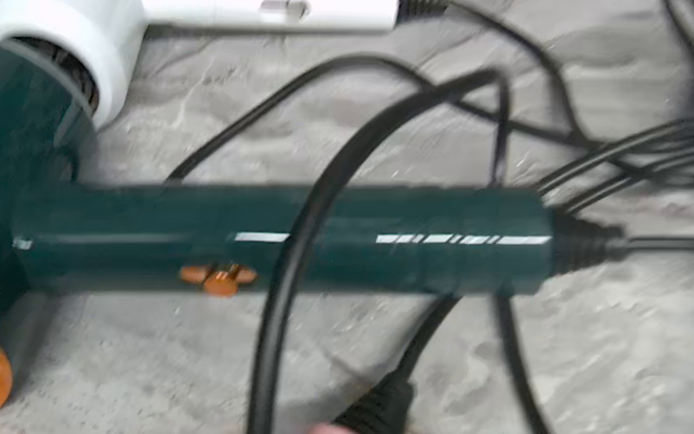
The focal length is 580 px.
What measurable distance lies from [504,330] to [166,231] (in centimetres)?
11.1

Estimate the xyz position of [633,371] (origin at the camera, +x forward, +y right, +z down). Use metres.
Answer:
(0.179, 0.090, 0.046)

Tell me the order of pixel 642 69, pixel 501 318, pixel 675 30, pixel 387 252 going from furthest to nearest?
1. pixel 675 30
2. pixel 642 69
3. pixel 501 318
4. pixel 387 252

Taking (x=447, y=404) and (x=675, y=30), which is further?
(x=675, y=30)

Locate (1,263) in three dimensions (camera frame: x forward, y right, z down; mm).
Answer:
(169, -101, 13)

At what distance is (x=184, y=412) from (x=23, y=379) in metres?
0.060

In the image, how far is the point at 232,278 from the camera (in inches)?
6.91

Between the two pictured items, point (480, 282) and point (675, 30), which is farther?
point (675, 30)

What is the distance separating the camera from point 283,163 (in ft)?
0.843

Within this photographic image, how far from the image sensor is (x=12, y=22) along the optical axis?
0.260 metres

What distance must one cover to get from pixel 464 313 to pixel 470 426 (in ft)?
0.129

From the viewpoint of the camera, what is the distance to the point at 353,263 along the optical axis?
0.172 m

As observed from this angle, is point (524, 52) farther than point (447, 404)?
Yes

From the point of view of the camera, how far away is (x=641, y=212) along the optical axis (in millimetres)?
224

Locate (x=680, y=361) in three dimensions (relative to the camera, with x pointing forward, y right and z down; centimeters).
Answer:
(18.1, 10.6, 4.3)

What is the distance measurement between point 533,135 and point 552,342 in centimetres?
10.1

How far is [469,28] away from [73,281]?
0.236m

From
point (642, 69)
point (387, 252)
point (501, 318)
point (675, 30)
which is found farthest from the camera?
point (675, 30)

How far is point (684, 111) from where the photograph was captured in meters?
0.263

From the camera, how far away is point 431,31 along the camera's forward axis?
1.057ft

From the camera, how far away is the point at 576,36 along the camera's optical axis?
31.2 centimetres

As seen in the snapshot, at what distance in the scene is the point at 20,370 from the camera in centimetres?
19.5

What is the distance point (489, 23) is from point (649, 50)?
8.1 centimetres
